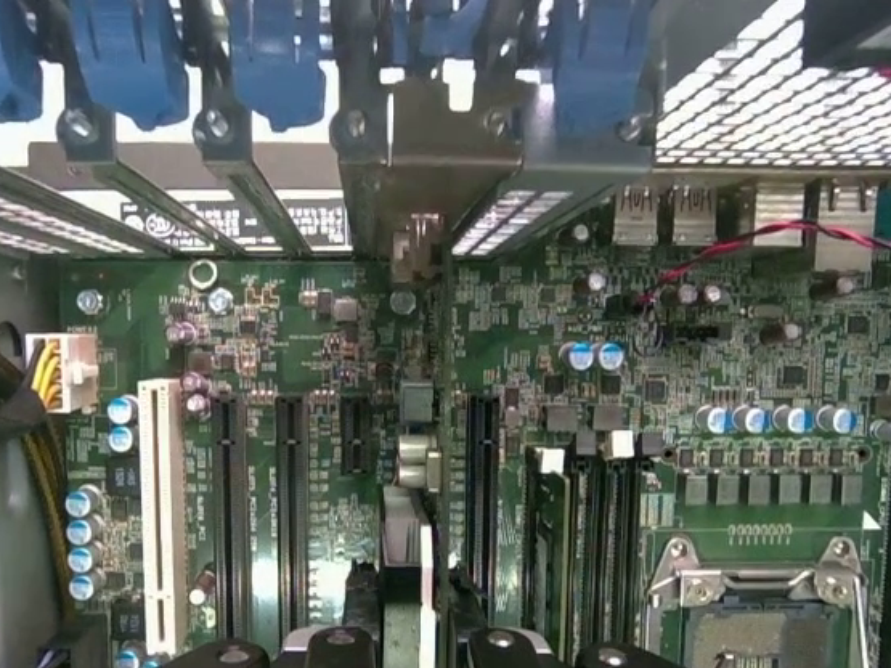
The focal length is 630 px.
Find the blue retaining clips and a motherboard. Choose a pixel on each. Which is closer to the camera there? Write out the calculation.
Blue retaining clips: at (126, 65), depth ≈ 7.9 cm
Motherboard: at (302, 338), depth ≈ 20.4 cm
Comparison: 7.9 < 20.4
Closer: blue retaining clips
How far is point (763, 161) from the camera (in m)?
0.160
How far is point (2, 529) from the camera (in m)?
0.184
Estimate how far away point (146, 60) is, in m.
0.079
